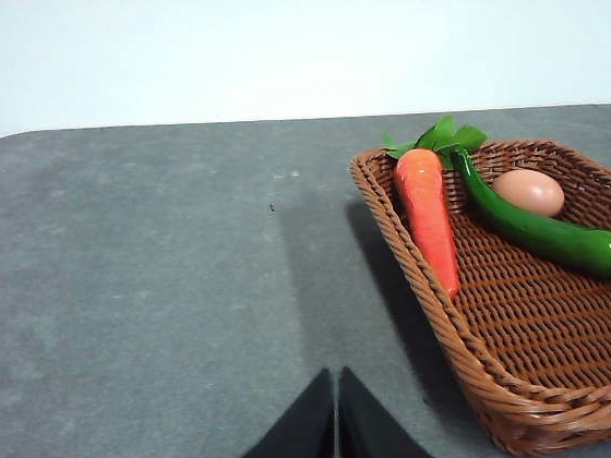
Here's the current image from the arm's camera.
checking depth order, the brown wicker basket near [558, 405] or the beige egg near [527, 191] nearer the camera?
The brown wicker basket, it seems.
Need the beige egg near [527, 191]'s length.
About 5.7 centimeters, I think.
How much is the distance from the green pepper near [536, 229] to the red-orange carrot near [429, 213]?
approx 8.2 centimeters
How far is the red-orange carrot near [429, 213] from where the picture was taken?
It's 35.9 centimeters away.
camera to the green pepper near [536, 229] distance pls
The green pepper near [536, 229] sits about 36.9 centimeters away.
